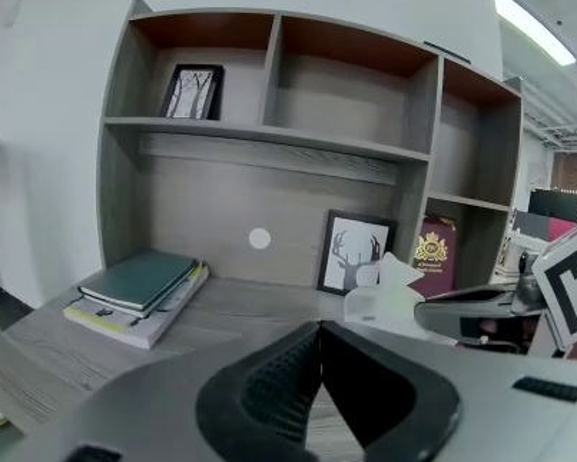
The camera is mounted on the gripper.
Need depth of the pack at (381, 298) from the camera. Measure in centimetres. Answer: 22.0 centimetres
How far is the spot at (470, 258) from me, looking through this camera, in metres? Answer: 0.456 metres
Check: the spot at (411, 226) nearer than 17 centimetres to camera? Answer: no
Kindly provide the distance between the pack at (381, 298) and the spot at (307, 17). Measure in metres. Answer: 0.437 metres
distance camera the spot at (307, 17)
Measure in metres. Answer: 0.261 metres
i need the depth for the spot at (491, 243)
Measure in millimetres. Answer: 388 millimetres
